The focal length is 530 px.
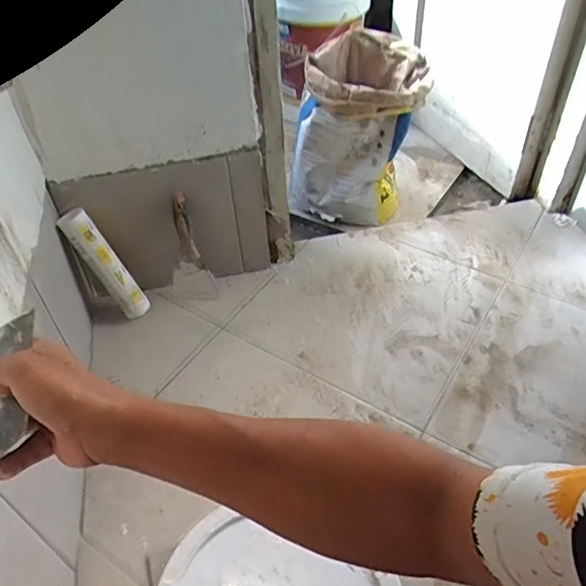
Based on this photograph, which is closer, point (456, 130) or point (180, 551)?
point (180, 551)

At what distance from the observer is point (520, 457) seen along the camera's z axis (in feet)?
2.729

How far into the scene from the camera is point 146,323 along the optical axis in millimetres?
1053

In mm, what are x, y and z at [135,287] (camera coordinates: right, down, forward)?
(-301, -10, 1019)

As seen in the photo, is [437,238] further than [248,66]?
Yes

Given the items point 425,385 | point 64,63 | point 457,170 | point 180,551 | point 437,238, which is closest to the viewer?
point 180,551

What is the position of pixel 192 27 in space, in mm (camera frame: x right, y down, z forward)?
(-149, -394, 791)

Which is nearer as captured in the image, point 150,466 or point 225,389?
point 150,466

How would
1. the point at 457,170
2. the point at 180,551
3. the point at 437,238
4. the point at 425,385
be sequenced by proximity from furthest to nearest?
1. the point at 457,170
2. the point at 437,238
3. the point at 425,385
4. the point at 180,551

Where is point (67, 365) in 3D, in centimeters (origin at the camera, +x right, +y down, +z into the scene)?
(-15.6, 5.1, 37.0)

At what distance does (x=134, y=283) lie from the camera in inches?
40.14

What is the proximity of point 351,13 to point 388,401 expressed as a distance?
132.1 centimetres

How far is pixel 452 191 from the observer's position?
1.482 m

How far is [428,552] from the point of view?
34.5 cm

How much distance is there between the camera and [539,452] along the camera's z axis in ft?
2.742

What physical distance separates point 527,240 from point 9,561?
109.8 cm

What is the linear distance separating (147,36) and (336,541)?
28.67 inches

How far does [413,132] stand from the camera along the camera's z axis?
1.721 metres

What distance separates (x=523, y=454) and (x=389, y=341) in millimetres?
289

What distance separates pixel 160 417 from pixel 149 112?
641mm

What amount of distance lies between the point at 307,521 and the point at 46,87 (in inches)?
29.59

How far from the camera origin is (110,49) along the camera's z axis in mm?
790

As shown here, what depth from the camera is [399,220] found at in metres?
1.331
